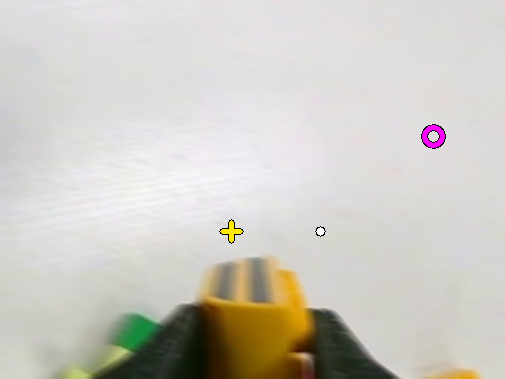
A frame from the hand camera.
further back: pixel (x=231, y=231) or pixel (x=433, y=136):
pixel (x=433, y=136)
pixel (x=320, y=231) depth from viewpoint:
0.408 metres
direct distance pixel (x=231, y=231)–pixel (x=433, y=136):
0.179 metres
